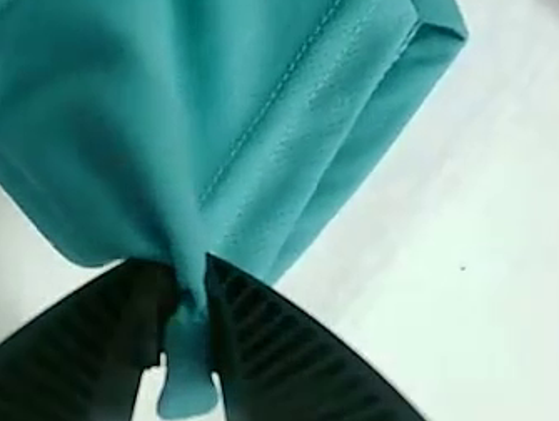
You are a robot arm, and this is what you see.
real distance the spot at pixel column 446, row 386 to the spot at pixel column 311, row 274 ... 0.061 metres
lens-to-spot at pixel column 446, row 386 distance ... 0.252 metres
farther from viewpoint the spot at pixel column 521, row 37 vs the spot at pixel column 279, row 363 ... The spot at pixel column 521, row 37
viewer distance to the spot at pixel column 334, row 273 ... 0.233 metres
